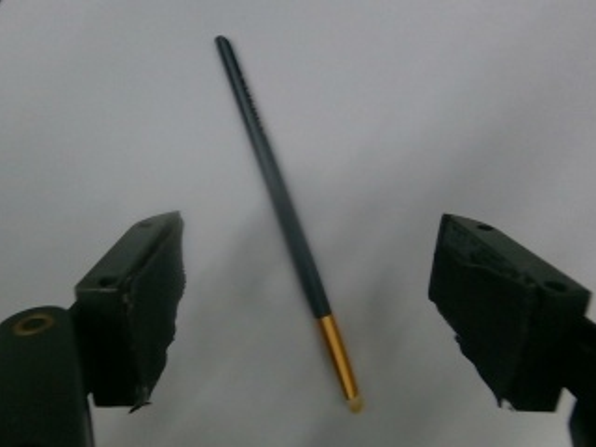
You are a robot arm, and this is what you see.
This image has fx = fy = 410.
When you look at this photo, can you tell me which of the two, the point at <108, 384> or the pencil near <284, 209>, is positioned farther away from the camera that took it?
(A) the pencil near <284, 209>
(B) the point at <108, 384>
Answer:
(A)
What's the camera depth reading for the point at <4, 371>?
(A) 10.6 centimeters
(B) 5.2 centimeters
Answer:
(B)
how far apart the point at <43, 300> and the pencil near <284, 209>
(A) 6.2 centimeters
(B) 9.9 centimeters
Answer:
(B)
Along the viewing direction, how far away is the point at <434, 187>?
(A) 16.0 centimeters
(B) 9.7 centimeters
Answer:
(A)
Is the point at <43, 300> or is the point at <518, 380> the farther one from the camera?
(A) the point at <43, 300>
(B) the point at <518, 380>
Answer:
(A)
Let me know whether the point at <459, 321> is farther from the camera than 5 centimeters.
(A) No
(B) Yes
Answer:
(B)
Using depth, how far is the point at <434, 187> from the point at <108, 384>?
(A) 13.2 centimeters
(B) 24.5 centimeters
(C) 7.1 centimeters
(D) 3.8 centimeters
Answer:
(A)
Range to the point at <252, 200>?
(A) 15.3 centimeters
(B) 5.3 centimeters
(C) 9.0 centimeters
(D) 3.1 centimeters
Answer:
(A)
